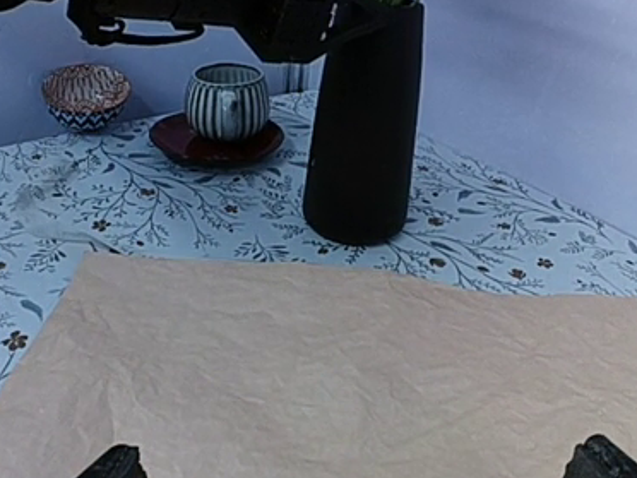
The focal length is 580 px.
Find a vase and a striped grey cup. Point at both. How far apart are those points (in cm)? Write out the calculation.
Vase: pixel (365, 122), depth ≈ 47.5 cm
Striped grey cup: pixel (225, 100), depth ≈ 62.5 cm
Offset in the image plane ≈ 15.4 cm
Depth offset = 62.5 - 47.5 = 15.0 cm
Distance = sqrt(offset in the image plane^2 + depth offset^2) = sqrt(15.4^2 + 15.0^2) = 21.5 cm
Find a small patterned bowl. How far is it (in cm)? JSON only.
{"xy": [84, 91], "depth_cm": 72.2}
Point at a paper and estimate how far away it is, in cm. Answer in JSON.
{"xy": [365, 370], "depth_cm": 37.4}
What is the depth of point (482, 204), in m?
0.628
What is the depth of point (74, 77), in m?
0.708
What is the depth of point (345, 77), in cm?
46.8
